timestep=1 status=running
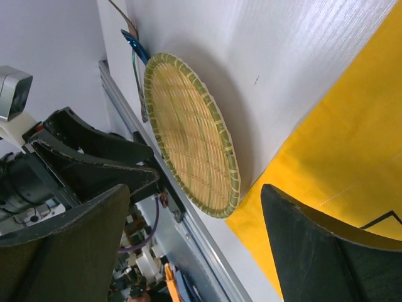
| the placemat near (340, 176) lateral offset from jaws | Right 80 millimeters |
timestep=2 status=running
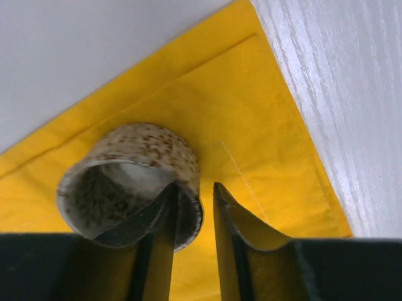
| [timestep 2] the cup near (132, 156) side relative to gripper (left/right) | Left |
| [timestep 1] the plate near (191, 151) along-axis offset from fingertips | 105 millimeters |
